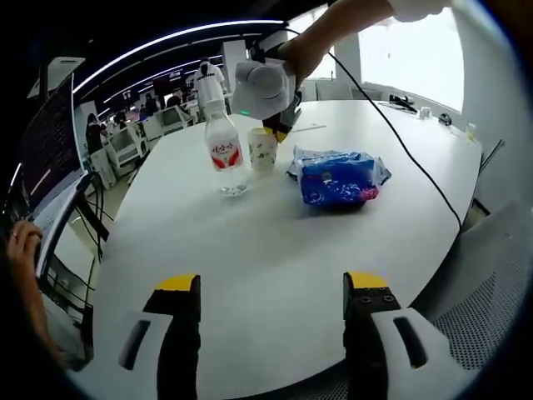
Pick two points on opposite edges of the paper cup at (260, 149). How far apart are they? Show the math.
Physical span ≈ 5.6 cm
Endpoints: (249, 149), (276, 149)
Apparent span = 276 - 249 = 27 px
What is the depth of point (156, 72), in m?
3.42
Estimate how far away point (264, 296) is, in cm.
17.7
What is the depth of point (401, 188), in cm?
29.0
